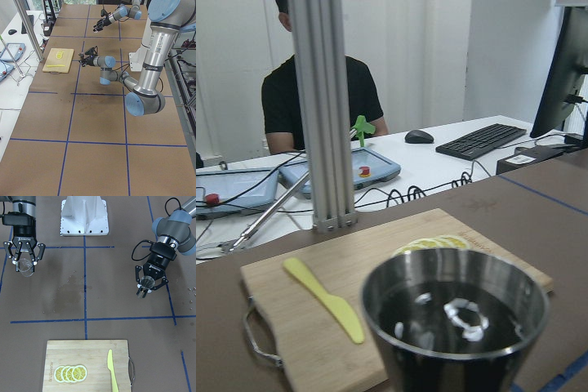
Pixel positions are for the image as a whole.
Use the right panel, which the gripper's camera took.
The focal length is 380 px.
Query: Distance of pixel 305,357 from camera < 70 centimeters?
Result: Yes.
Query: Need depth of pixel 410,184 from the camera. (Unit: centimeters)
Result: Somewhere near 104.1 centimeters.
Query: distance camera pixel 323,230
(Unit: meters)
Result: The depth is 0.597 meters.
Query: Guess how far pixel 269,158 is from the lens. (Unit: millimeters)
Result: It's about 1205 millimeters away.
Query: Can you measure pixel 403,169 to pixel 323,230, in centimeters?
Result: Best guess: 58.1 centimeters.
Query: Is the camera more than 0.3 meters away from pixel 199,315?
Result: Yes.
